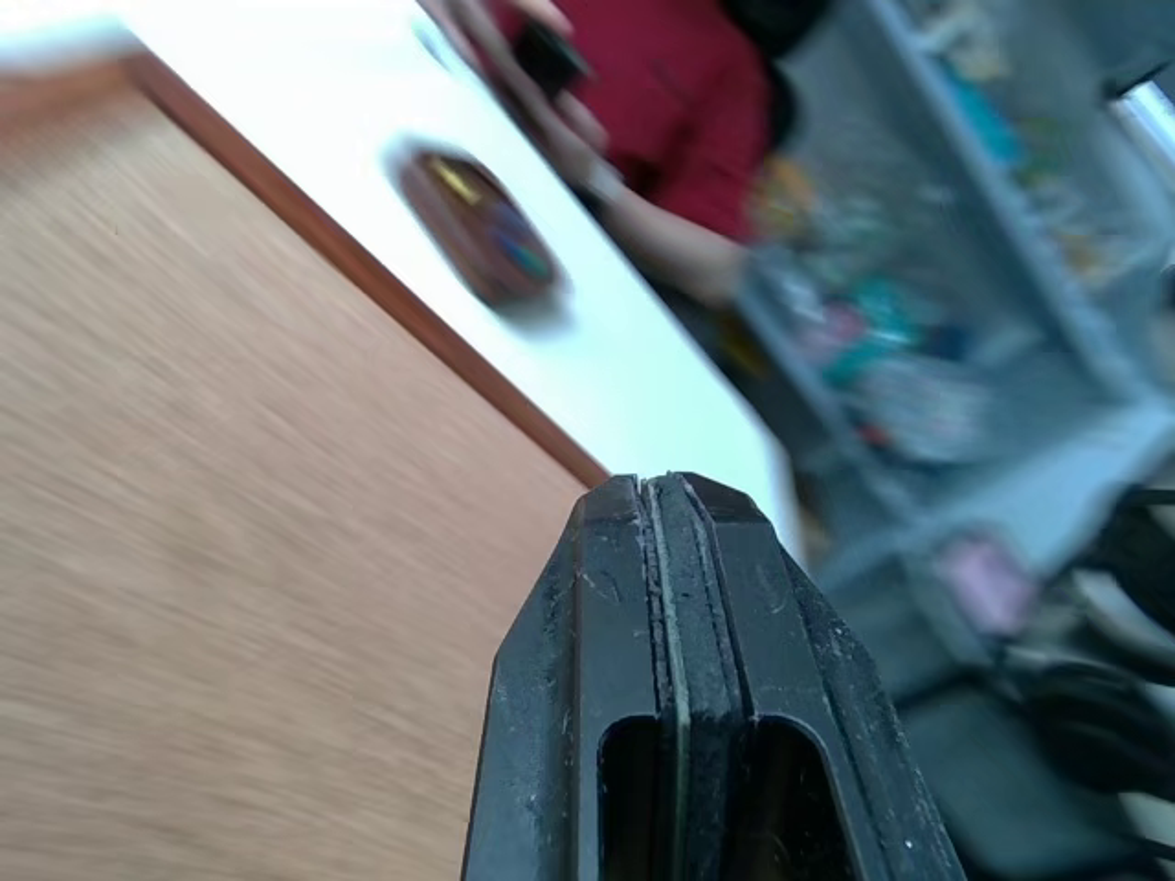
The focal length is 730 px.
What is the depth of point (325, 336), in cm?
20.2
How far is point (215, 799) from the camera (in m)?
0.114
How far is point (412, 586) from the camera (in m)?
0.174
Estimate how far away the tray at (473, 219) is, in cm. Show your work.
Physical span ≈ 8.2 cm
Edge pixels: (420, 146), (533, 302)
Apparent span = sqrt((533 - 420)^2 + (302 - 146)^2) = 193 px
Distance = focal length * physical span / apparent span = 730 * 8.2 / 193 = 31.0 cm
